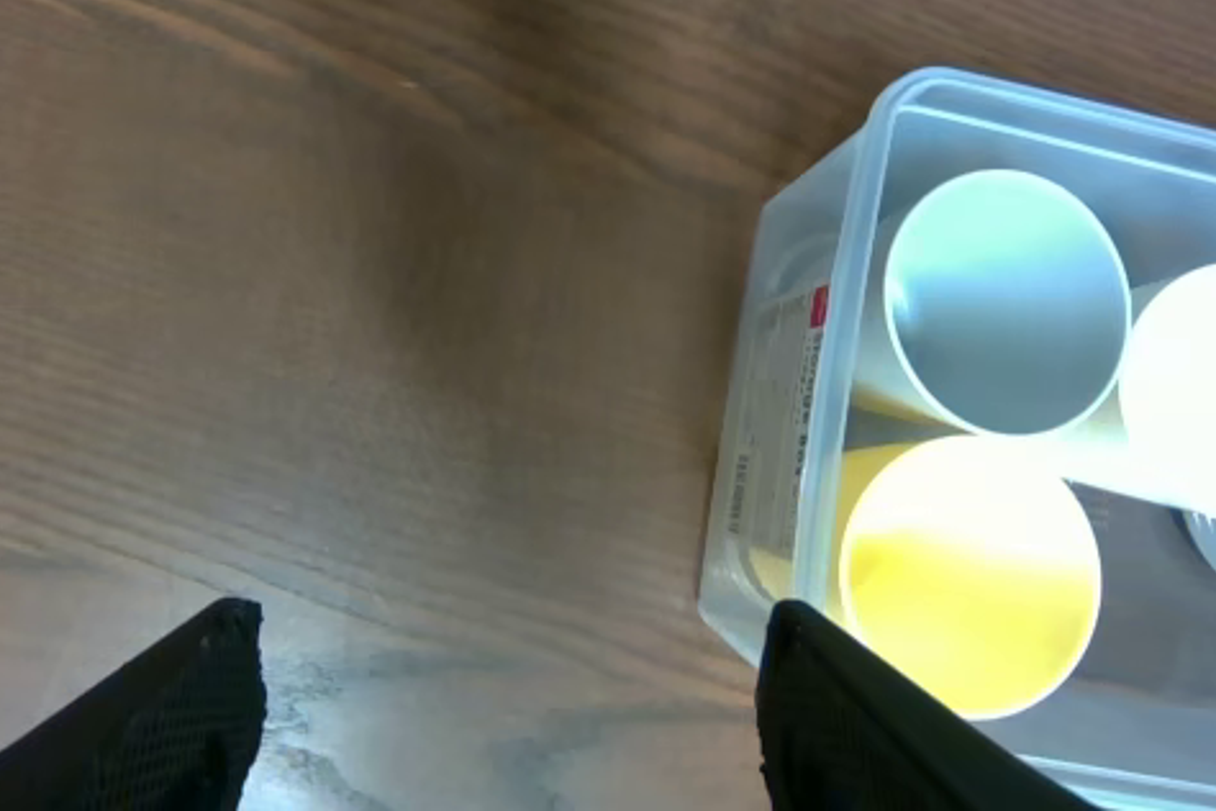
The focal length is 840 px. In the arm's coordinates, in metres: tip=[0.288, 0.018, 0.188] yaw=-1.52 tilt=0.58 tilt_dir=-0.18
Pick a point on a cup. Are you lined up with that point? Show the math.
Cup: pixel (996, 306)
Where the gripper would land: (406, 508)
Gap right in the image ≈ 0.178 m
Gap up in the image ≈ 0.067 m
Image right, in the arm's axes = (cos(yaw), sin(yaw)) = (cos(-1.52), sin(-1.52)) = (0.051, -0.999)
Image up, in the arm's axes = (-sin(yaw), cos(yaw)) = (0.999, 0.051)
Move = gap right · image right + gap up · image up = 0.178 · (0.051, -0.999) + 0.067 · (0.999, 0.051) = (0.076, -0.174) m
Target = tip + move = (0.288, 0.018) + (0.076, -0.174) = (0.364, -0.156) m
Length of the move = √(0.076² + (-0.174)²) = 0.190 m
Lined up (within 0.02 m)? 0.190 ≥ 0.02, so no
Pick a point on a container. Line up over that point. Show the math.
Container: pixel (1173, 730)
Where the gripper would land: (406, 508)
Gap right in the image ≈ 0.300 m
Gap up in the image ≈ -0.086 m
Image right, in the arm's axes = (cos(yaw), sin(yaw)) = (cos(-1.52), sin(-1.52)) = (0.051, -0.999)
Image up, in the arm's axes = (-sin(yaw), cos(yaw)) = (0.999, 0.051)
Move = gap right · image right + gap up · image up = 0.300 · (0.051, -0.999) + (-0.086) · (0.999, 0.051) = (-0.071, -0.304) m
Target = tip + move = (0.288, 0.018) + (-0.071, -0.304) = (0.217, -0.286) m
Length of the move = √((-0.071)² + (-0.304)²) = 0.312 m
Already lined up (within 0.02 m)? 0.312 ≥ 0.02, so no
